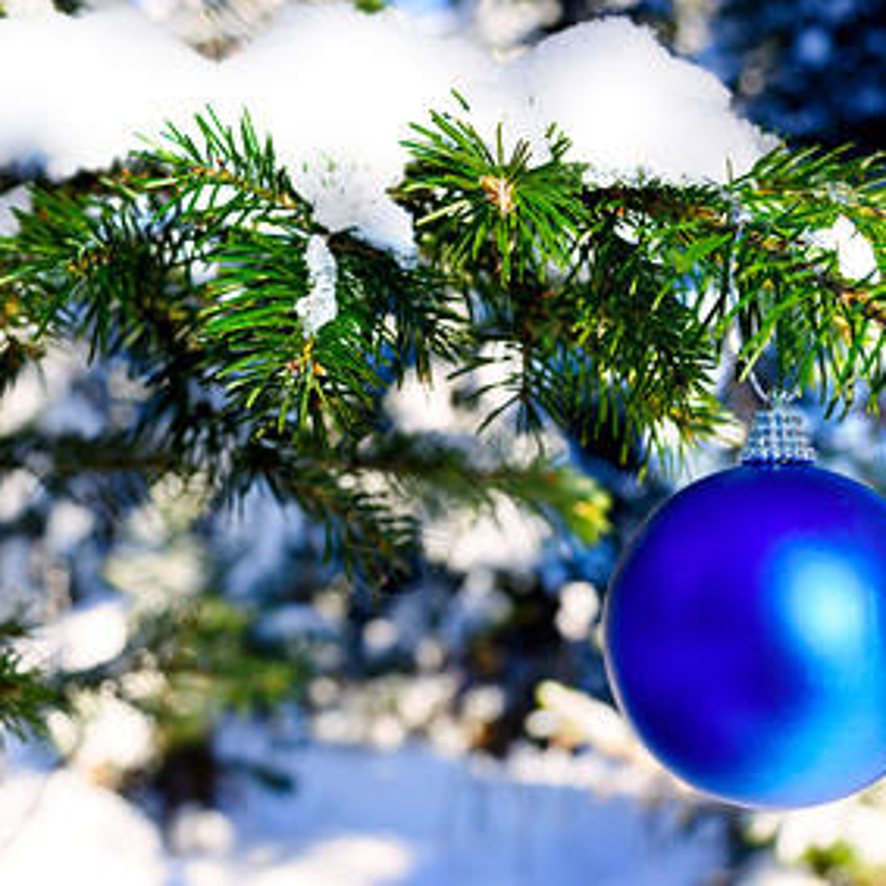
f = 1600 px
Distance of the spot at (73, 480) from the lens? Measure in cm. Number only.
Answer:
42.1
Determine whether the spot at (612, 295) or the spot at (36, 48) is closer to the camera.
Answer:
spot at (612, 295)
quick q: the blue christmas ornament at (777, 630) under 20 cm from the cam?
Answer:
No
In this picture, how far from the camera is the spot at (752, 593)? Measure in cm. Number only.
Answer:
28.5
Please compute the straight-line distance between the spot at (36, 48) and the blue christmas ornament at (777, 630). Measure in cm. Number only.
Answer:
19.4
